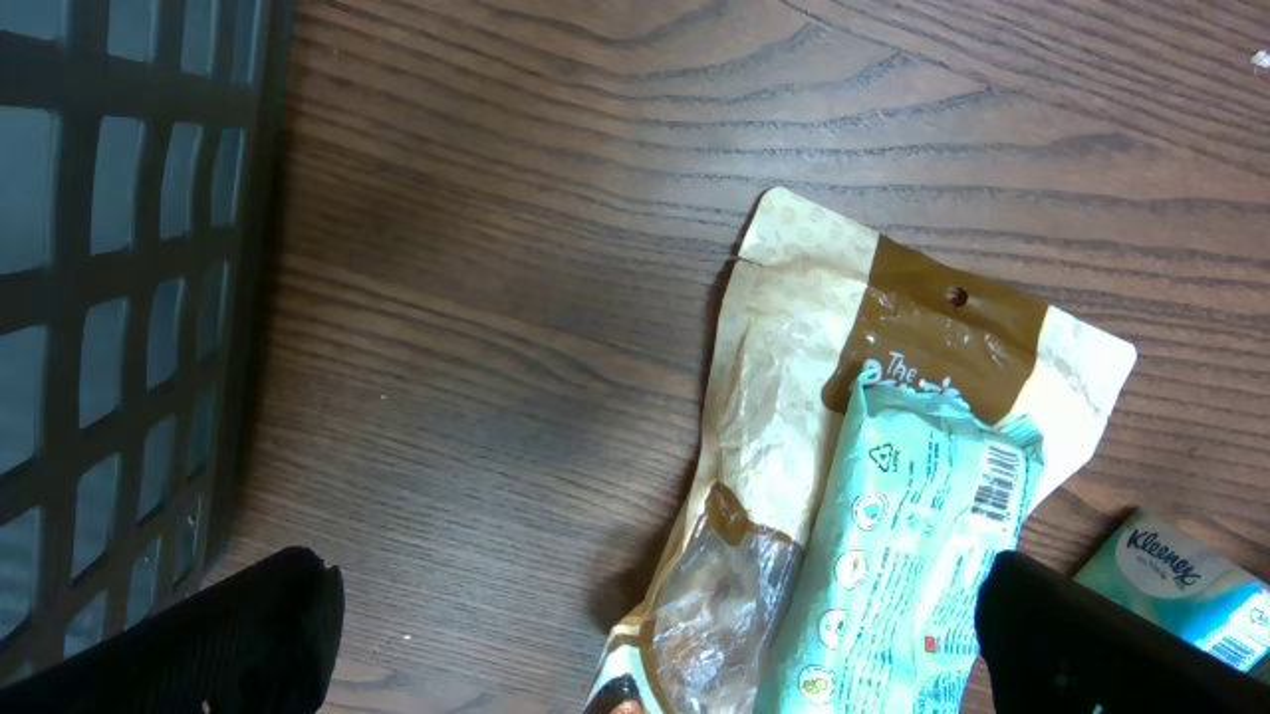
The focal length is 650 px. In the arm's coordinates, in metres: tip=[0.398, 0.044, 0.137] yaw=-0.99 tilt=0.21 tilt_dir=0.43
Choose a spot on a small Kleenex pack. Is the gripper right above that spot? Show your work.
Small Kleenex pack: at (1153, 568)
Spot straight below the gripper: (623, 353)
Offset right in the image ≈ 0.194 m
Offset up in the image ≈ -0.073 m
Image right, in the arm's axes = (cos(yaw), sin(yaw)) = (cos(-0.99), sin(-0.99)) = (0.549, -0.836)
Image up, in the arm's axes = (-sin(yaw), cos(yaw)) = (0.836, 0.549)
Move = offset right * image right + offset up * image up = 0.194 * (0.549, -0.836) + (-0.073) * (0.836, 0.549) = (0.045, -0.202) m
Goal = tip + move = (0.398, 0.044) + (0.045, -0.202) = (0.443, -0.158) m
Length of the move = sqrt(0.045^2 + (-0.202)^2) = 0.207 m
Lined up (within 0.02 m)? 0.207 >= 0.02, so no
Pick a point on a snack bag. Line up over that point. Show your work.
Snack bag: at (848, 308)
Spot straight below the gripper: (623, 353)
Offset right in the image ≈ 0.074 m
Offset up in the image ≈ 0.021 m
Image right, in the arm's axes = (cos(yaw), sin(yaw)) = (cos(-0.99), sin(-0.99)) = (0.549, -0.836)
Image up, in the arm's axes = (-sin(yaw), cos(yaw)) = (0.836, 0.549)
Move = offset right * image right + offset up * image up = 0.074 * (0.549, -0.836) + 0.021 * (0.836, 0.549) = (0.058, -0.050) m
Goal = tip + move = (0.398, 0.044) + (0.058, -0.050) = (0.456, -0.006) m
Length of the move = sqrt(0.058^2 + (-0.050)^2) = 0.077 m
Lined up already (within 0.02 m)? 0.077 >= 0.02, so no
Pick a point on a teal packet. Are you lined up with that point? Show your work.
Teal packet: at (937, 475)
Spot straight below the gripper: (623, 353)
Offset right in the image ≈ 0.100 m
Offset up in the image ≈ -0.030 m
Image right, in the arm's axes = (cos(yaw), sin(yaw)) = (cos(-0.99), sin(-0.99)) = (0.549, -0.836)
Image up, in the arm's axes = (-sin(yaw), cos(yaw)) = (0.836, 0.549)
Move = offset right * image right + offset up * image up = 0.100 * (0.549, -0.836) + (-0.030) * (0.836, 0.549) = (0.030, -0.100) m
Goal = tip + move = (0.398, 0.044) + (0.030, -0.100) = (0.428, -0.056) m
Length of the move = sqrt(0.030^2 + (-0.100)^2) = 0.104 m
Lined up (within 0.02 m)? 0.104 >= 0.02, so no
